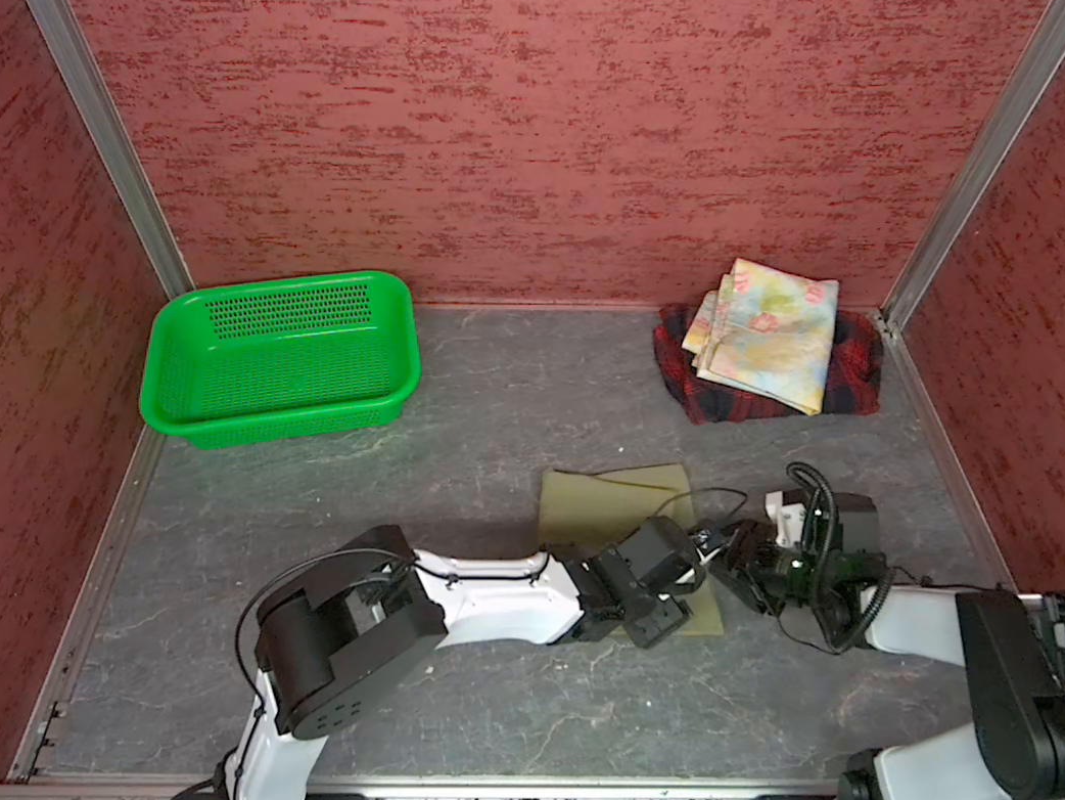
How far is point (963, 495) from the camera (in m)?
1.080
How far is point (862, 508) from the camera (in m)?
0.757
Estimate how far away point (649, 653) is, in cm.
87.9
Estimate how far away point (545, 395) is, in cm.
113.0
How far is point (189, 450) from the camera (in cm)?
106.0
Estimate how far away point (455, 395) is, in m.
1.130
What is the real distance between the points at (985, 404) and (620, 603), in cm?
70.1
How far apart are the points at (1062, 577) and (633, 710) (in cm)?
55.8
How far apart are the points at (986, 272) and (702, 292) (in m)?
0.399
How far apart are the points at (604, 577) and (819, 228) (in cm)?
72.7
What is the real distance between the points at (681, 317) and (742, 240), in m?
0.157
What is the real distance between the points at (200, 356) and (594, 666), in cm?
74.7
